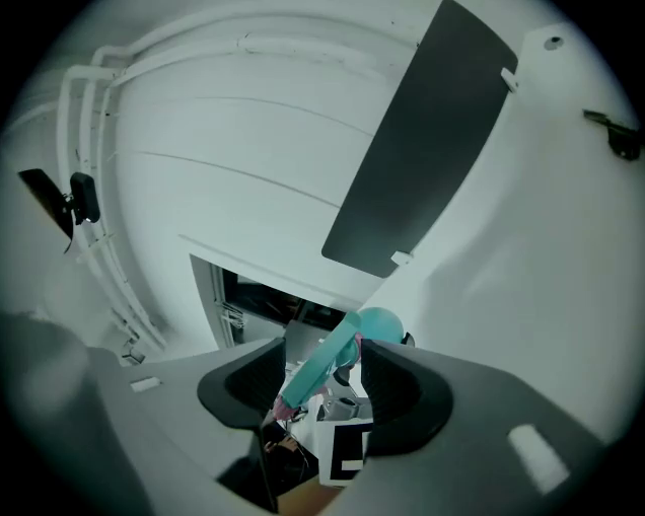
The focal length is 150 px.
Give the depth of the point at (348,143) relative to the camera. Give it in mm.
=> Maybe 470 millimeters.
What's the camera's distance to the point at (188,314)? Give it in mm.
=> The depth is 1288 millimeters.
What's the extra depth of the point at (215,313) beyond the point at (459,245)? Give it in mm.
=> Close to 1079 millimeters.
Which of these is closer to the viewer: the point at (328,164) or the point at (440,298)?
=> The point at (440,298), by the look of it.
